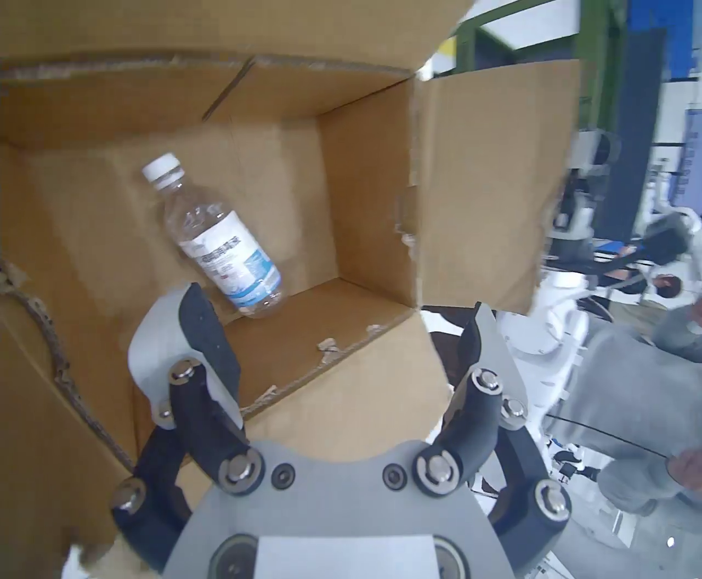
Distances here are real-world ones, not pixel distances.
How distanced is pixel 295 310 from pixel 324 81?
0.240 meters

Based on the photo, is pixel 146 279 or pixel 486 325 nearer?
pixel 486 325

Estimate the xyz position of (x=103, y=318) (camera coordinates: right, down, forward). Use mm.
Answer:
(-238, 25, 249)

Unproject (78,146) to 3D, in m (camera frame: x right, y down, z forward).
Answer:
(-0.225, -0.124, 0.204)

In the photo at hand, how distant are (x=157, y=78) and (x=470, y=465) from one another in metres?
0.224

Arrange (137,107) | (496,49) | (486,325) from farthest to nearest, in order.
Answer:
(496,49), (137,107), (486,325)

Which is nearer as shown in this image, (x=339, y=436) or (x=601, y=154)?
(x=339, y=436)

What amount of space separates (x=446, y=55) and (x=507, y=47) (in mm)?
540

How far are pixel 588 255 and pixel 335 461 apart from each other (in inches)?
14.57

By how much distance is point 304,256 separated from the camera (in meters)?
0.381

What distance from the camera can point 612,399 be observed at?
1.832 ft

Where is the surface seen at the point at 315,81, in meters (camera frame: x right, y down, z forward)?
(-0.021, -0.162, 0.195)

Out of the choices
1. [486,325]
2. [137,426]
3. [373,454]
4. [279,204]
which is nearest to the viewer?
[486,325]

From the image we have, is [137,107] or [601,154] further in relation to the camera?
[601,154]

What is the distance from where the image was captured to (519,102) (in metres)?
0.200

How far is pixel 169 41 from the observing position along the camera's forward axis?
0.376 ft

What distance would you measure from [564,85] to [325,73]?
0.603ft

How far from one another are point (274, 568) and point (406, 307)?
0.289 metres

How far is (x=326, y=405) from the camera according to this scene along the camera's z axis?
0.775ft

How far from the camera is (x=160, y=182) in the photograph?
192mm

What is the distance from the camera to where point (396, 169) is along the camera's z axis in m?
0.266

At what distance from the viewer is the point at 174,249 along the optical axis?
0.903ft

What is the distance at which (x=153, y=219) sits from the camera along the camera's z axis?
0.257 metres
